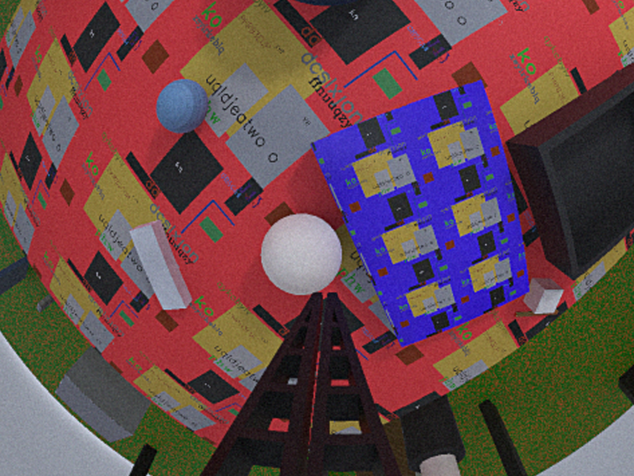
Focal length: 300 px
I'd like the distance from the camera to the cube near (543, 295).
It's about 20.8 cm away.

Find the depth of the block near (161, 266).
It's roughly 24.1 cm from the lens.

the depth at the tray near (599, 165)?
Looks like 17.9 cm.

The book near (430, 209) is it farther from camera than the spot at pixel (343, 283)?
no

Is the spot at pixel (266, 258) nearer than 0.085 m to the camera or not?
no

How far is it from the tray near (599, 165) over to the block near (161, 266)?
~41.8 cm

